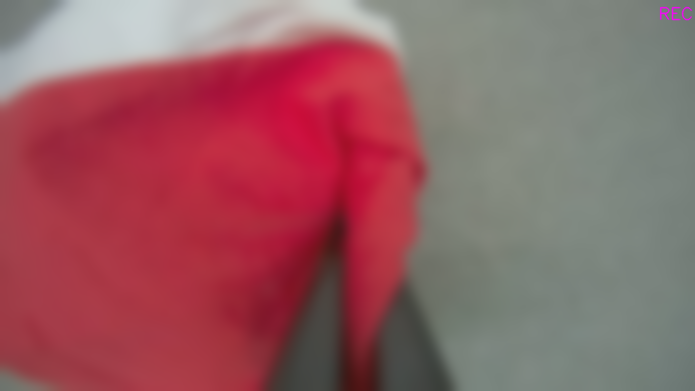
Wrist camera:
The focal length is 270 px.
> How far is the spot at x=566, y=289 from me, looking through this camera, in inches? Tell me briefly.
4.6 in.
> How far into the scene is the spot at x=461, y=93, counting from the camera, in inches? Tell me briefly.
Maybe 4.1 in.
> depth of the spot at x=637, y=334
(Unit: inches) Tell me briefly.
4.9 in.
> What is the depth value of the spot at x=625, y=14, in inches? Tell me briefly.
4.1 in.
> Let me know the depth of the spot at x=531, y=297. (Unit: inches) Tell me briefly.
4.6 in.
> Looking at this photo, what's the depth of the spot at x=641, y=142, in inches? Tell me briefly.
Somewhere near 4.4 in.
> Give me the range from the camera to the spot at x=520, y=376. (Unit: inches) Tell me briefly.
About 4.9 in from the camera.
